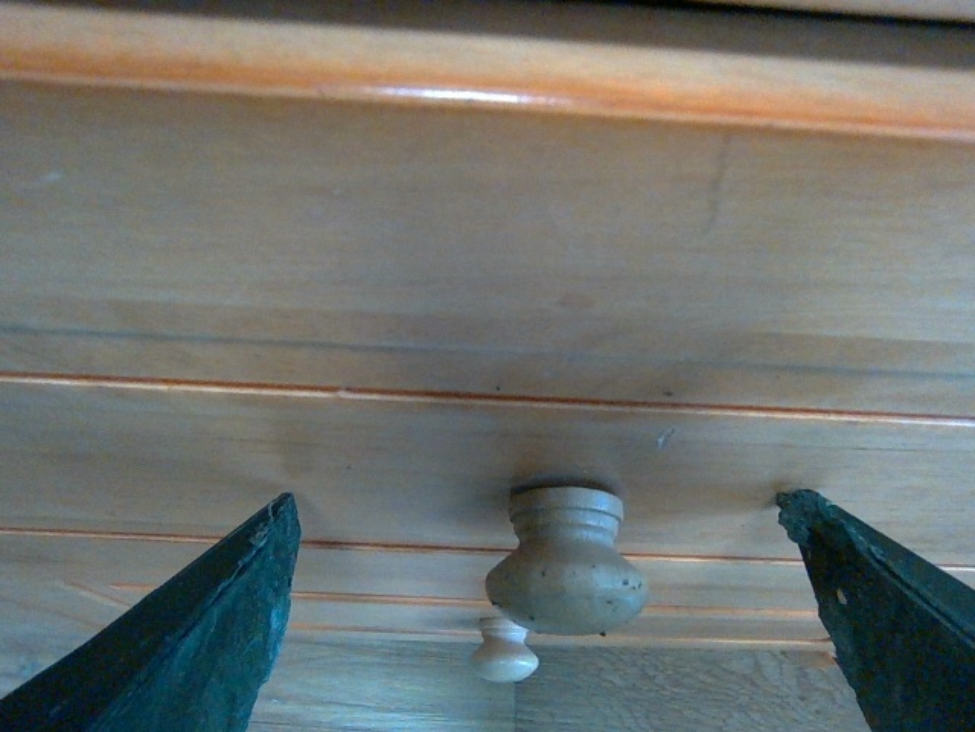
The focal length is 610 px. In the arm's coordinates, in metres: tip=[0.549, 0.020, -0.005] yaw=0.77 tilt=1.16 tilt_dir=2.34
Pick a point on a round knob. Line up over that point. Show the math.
Round knob: pixel (503, 659)
Going straight down, the gripper lands at: (535, 509)
Offset right in the picture ≈ 0.001 m
Offset up in the picture ≈ 0.005 m (measured in the arm's xy plane; from this camera angle, the point appears below the landing spot)
Picture right, in the arm's axes = (cos(yaw), sin(yaw)) = (cos(0.77), sin(0.77)) = (0.718, 0.696)
Picture up, in the arm's axes = (-sin(yaw), cos(yaw)) = (-0.696, 0.718)
Move = offset right * picture right + offset up * picture up = 0.001 * (0.718, 0.696) + 0.005 * (-0.696, 0.718) = (-0.003, 0.004) m
Target = tip + move = (0.549, 0.020) + (-0.003, 0.004) = (0.546, 0.024) m
Distance to move = sqrt((-0.003)^2 + 0.004^2) = 0.005 m
Lined up to begin with (within 0.02 m)? 0.005 < 0.02, so yes
